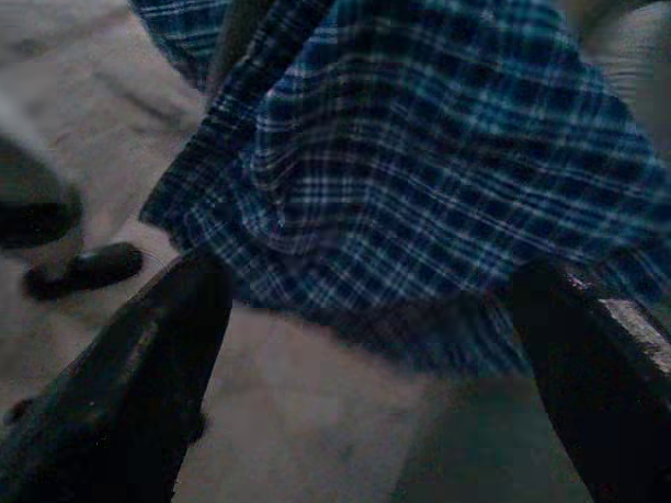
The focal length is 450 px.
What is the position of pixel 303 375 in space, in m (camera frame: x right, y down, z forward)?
(-0.054, 0.206, 0.736)

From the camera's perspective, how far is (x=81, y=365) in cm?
6.1

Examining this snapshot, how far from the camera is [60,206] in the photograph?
17.27 inches

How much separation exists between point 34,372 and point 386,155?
0.725m

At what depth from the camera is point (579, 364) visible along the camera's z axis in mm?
79

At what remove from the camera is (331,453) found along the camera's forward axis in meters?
0.700

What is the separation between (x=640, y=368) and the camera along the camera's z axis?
0.213ft

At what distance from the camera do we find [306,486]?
0.674m

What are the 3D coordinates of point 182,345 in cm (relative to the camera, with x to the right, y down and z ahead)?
(-2.6, 1.6, 7.4)

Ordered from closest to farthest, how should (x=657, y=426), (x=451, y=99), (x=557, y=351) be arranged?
1. (x=657, y=426)
2. (x=557, y=351)
3. (x=451, y=99)

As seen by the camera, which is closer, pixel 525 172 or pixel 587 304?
pixel 587 304

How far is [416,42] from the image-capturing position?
0.425 ft

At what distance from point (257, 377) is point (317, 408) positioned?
0.362 ft

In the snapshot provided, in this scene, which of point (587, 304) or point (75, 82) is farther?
point (75, 82)

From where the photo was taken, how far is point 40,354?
66.6cm

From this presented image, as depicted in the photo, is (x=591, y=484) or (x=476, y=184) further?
(x=476, y=184)

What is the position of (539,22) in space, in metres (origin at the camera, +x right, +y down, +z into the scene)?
(0.057, -0.064, 0.122)

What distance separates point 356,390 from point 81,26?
3.125 ft

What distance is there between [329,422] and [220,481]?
18.3 centimetres

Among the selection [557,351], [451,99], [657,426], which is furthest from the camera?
[451,99]

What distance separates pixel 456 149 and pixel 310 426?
650 millimetres

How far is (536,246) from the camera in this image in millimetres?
145
